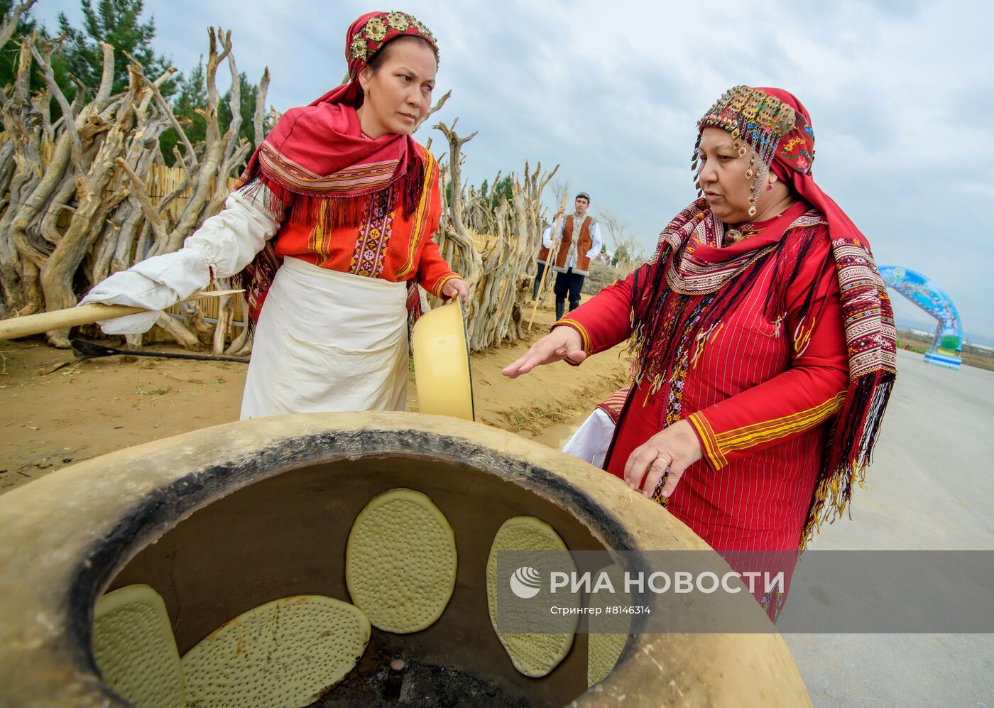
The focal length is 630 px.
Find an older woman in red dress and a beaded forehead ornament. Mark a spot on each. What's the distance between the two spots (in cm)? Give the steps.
Older woman in red dress: pixel (747, 341), depth ≈ 118.8 cm
Beaded forehead ornament: pixel (760, 134), depth ≈ 117.8 cm
Offset in the image plane ≈ 38.9 cm
Depth offset = 118.8 - 117.8 = 1.0 cm
Total distance = √(offset in the image plane² + depth offset²) = √(38.9² + 1.0²) = 38.9 cm
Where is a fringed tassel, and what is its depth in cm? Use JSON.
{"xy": [850, 449], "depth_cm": 114.2}
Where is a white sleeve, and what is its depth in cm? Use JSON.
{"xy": [187, 265], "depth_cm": 130.0}
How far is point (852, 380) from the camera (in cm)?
109.8
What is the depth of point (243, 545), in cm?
108.7
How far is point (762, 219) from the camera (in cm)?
125.7
